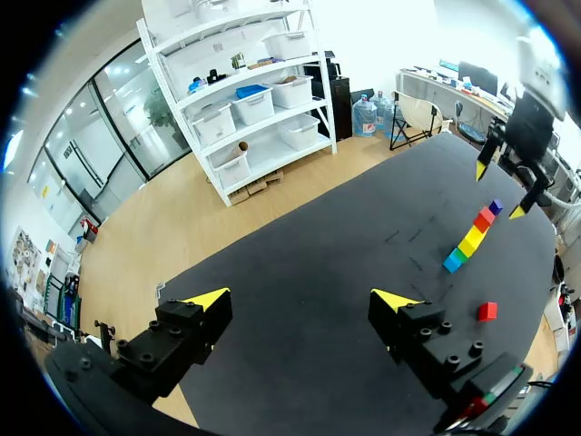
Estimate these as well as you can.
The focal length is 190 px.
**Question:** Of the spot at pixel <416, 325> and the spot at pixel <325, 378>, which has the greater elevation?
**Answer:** spot at pixel <416, 325>

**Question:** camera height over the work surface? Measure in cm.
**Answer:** 32.9

